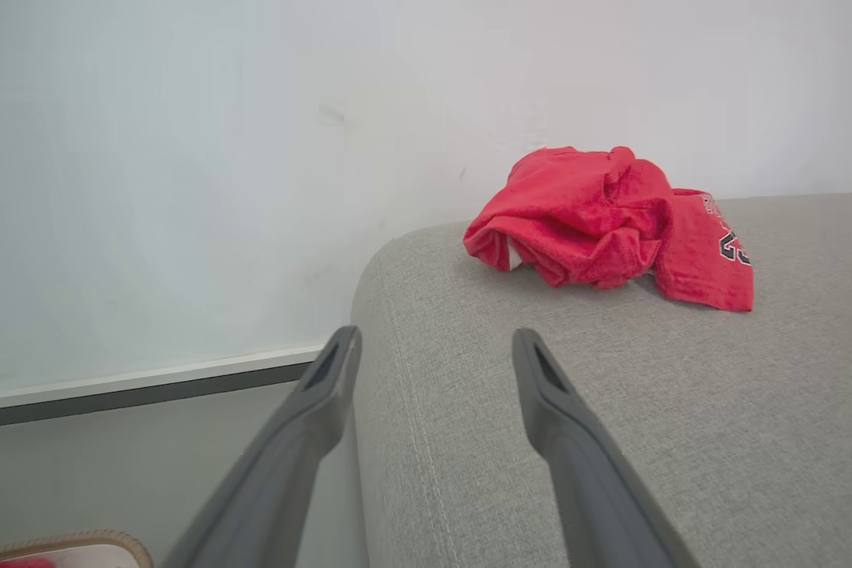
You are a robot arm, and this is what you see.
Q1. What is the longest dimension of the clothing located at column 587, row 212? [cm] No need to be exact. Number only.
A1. 19

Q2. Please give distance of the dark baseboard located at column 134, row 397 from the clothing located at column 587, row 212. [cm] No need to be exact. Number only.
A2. 75

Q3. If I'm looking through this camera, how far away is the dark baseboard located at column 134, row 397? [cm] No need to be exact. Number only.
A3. 63

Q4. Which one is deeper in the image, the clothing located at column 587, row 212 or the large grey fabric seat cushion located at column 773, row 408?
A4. clothing

